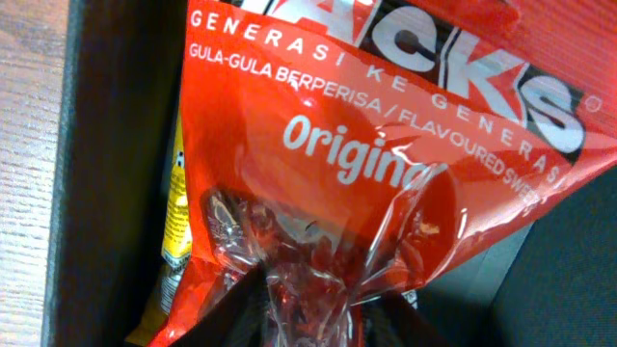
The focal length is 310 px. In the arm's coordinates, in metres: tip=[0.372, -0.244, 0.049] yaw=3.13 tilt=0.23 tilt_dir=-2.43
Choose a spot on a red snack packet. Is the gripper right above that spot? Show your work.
Red snack packet: at (399, 121)
Where the gripper would land: (307, 284)
Gap right in the image ≈ 0.016 m
Gap up in the image ≈ 0.051 m
Image right, in the arm's axes = (cos(yaw), sin(yaw)) = (cos(3.13), sin(3.13)) = (-1.000, 0.012)
Image up, in the arm's axes = (-sin(yaw), cos(yaw)) = (-0.012, -1.000)
Move = gap right × image right + gap up × image up = 0.016 × (-1.000, 0.012) + 0.051 × (-0.012, -1.000) = (-0.017, -0.051) m
New position = tip + move = (0.372, -0.244) + (-0.017, -0.051) = (0.355, -0.295) m
Length of the move = √((-0.017)² + (-0.051)²) = 0.054 m
Lined up (within 0.02 m)? 0.054 ≥ 0.02, so no
